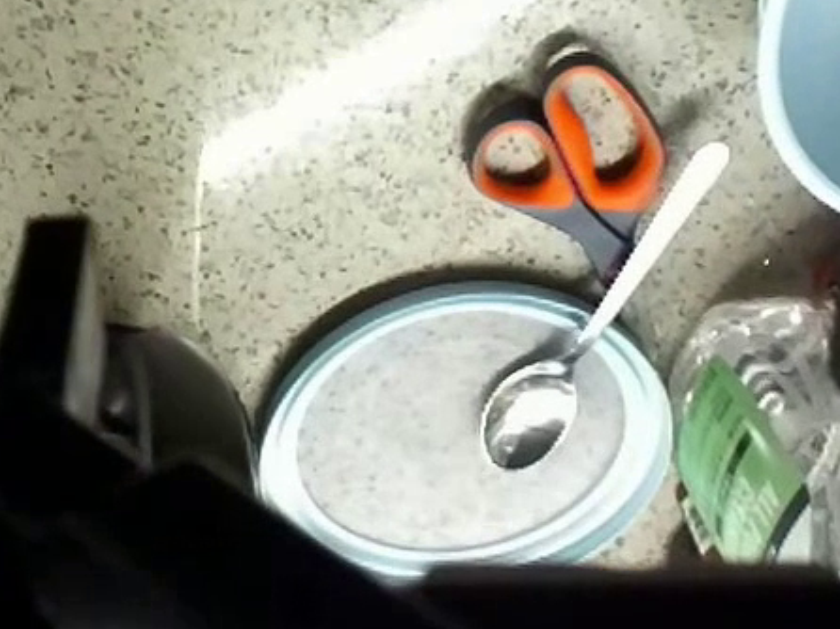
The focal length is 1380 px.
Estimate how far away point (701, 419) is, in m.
0.593
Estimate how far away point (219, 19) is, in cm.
51.7
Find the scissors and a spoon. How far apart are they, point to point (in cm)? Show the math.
Scissors: pixel (592, 196), depth ≈ 55.1 cm
Spoon: pixel (533, 400), depth ≈ 61.5 cm
Gap in the image plane ≈ 9.4 cm
Depth gap = 61.5 - 55.1 = 6.4 cm
Distance = √(gap in the image plane² + depth gap²) = √(9.4² + 6.4²) = 11.4 cm
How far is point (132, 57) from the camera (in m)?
0.523
